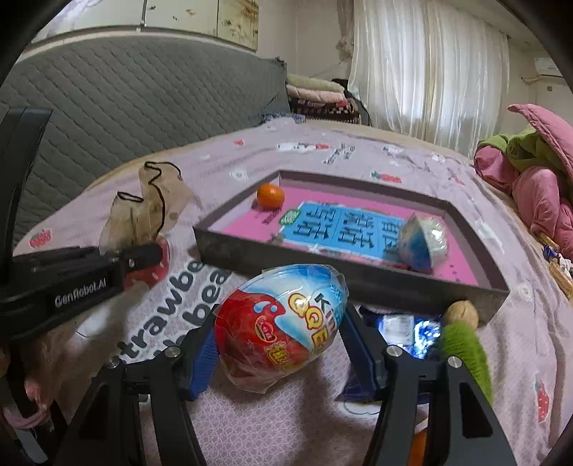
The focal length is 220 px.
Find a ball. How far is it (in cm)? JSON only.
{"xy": [269, 194], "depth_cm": 28.2}
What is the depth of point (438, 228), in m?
0.160
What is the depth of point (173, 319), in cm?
15.2
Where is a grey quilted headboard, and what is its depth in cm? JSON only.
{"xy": [124, 99], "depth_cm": 44.6}
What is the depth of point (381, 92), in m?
1.902
